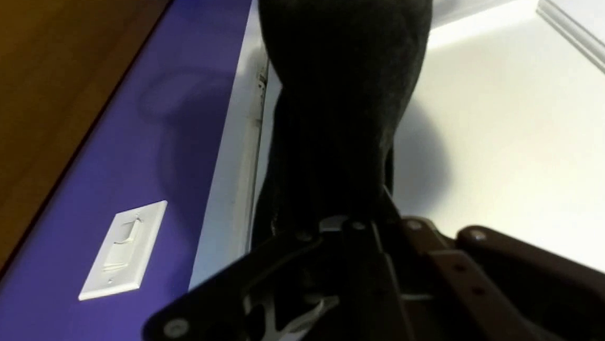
How far back from the lens is the spot at (596, 155)? Reply in plain English.
It's about 35.8 cm away.
Estimate the camera's range to the spot at (484, 194). Reply in plain English.
About 37.3 cm.
How far off is the spot at (164, 321) from whoever took this picture? Reply in plain English.
That's 8.6 cm.
What's the depth of the spot at (155, 102) in this frame? Reply in plain English.
Somewhere near 75.7 cm.
Along the viewing direction, how far away is the spot at (99, 145)? Reply in plain English.
71.7 cm, roughly.
